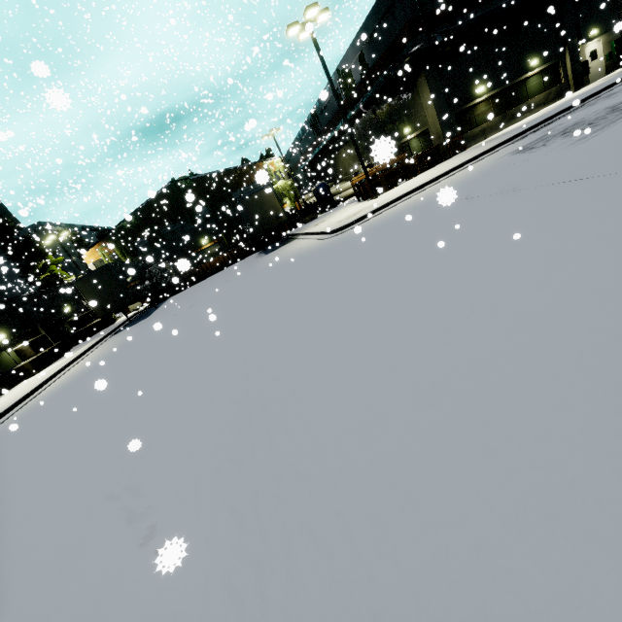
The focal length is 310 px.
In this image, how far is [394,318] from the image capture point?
14.9ft

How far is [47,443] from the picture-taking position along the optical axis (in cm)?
681

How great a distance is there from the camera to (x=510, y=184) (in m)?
8.38

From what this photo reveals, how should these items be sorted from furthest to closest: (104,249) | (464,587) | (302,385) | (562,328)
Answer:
(104,249) → (302,385) → (562,328) → (464,587)

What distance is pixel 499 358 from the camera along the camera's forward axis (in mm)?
2869

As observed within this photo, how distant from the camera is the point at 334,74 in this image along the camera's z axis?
1155 inches

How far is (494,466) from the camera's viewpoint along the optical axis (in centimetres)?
203

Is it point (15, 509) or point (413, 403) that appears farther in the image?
point (15, 509)

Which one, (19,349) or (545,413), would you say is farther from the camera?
(19,349)

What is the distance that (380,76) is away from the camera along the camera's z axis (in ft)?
79.2

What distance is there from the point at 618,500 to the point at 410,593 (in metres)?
1.18

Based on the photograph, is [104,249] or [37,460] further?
[104,249]

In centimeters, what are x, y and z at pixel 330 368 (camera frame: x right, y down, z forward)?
(26, 76, 408)

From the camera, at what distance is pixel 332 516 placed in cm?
222

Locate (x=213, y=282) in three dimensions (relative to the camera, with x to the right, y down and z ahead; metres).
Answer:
(-7.08, -2.08, 22.53)

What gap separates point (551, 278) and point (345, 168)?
3870cm

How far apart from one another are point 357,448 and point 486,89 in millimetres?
27454

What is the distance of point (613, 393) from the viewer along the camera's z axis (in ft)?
6.87

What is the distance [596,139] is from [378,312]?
8855 millimetres

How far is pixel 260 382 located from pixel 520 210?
5980 mm

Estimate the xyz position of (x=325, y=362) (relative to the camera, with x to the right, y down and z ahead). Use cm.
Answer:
(19, 72, 429)

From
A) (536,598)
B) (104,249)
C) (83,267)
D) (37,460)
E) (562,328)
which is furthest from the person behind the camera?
(83,267)

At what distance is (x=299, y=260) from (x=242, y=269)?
8866mm
